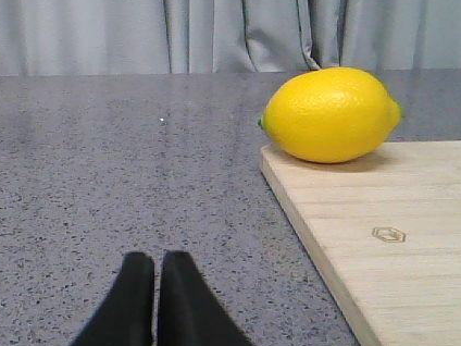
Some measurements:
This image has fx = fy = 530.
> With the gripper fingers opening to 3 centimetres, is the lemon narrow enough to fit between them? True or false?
false
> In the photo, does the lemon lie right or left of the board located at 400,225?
left
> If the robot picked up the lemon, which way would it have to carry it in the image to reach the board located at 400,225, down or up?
down
